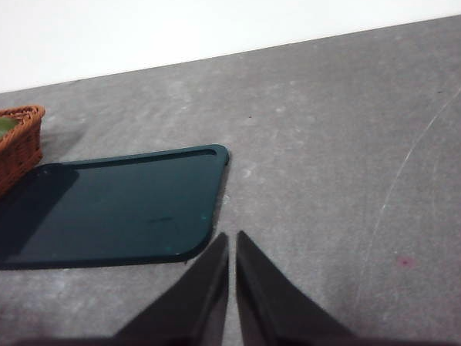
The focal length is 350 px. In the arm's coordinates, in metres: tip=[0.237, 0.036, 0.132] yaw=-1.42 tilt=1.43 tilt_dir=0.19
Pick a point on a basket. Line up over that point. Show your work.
Basket: pixel (12, 155)
Spot straight below the gripper: below the picture
Error right in the picture ≈ -0.290 m
Error up in the picture ≈ 0.282 m
Picture right, in the arm's axes = (cos(yaw), sin(yaw)) = (cos(-1.42), sin(-1.42)) = (0.150, -0.989)
Picture up, in the arm's axes = (-sin(yaw), cos(yaw)) = (0.989, 0.150)
Move = error right × picture right + error up × picture up = -0.290 × (0.150, -0.989) + 0.282 × (0.989, 0.150) = (0.235, 0.329) m
Target = tip + move = (0.237, 0.036) + (0.235, 0.329) = (0.472, 0.365) m
Length of the move = √(0.235² + 0.329²) = 0.404 m
Already lined up (within 0.02 m)? 0.404 ≥ 0.02, so no
